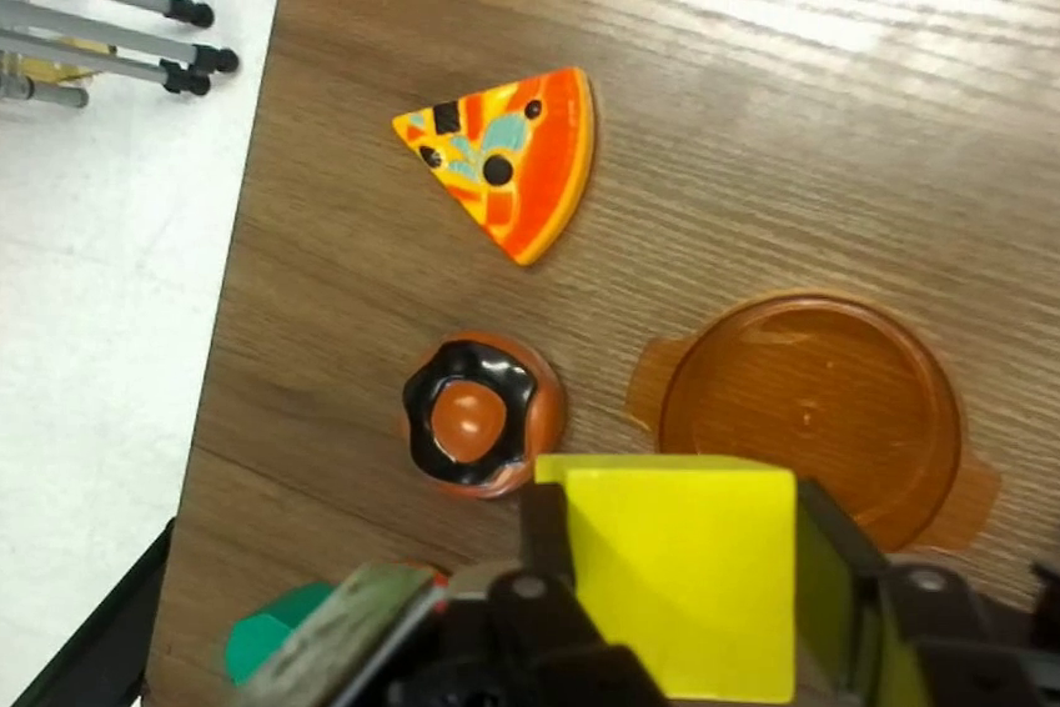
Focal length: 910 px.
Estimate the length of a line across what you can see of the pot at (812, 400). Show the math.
Physical span ≈ 9.8 cm
Edges: (672, 338), (999, 481)
Span in the image = √((999 − 672)² + (481 − 338)²) = 357 px
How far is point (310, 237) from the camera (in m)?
0.350
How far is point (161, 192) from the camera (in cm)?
118.2
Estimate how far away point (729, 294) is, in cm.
30.2
